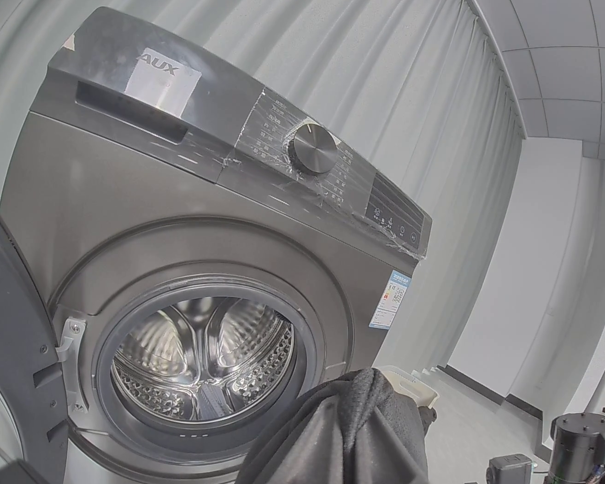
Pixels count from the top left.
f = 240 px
**Question:** Say the depth of point (438, 114).
**Answer:** 3.9 feet

**Question:** Estimate the distance that separates point (218, 461) and point (438, 114).
**Answer:** 5.6 feet

**Question:** what is distance of point (222, 217) to the camera
**Answer:** 0.8 feet

**Question:** Of the two, point (218, 461) and point (544, 218), which one is farther back?
**Answer:** point (544, 218)

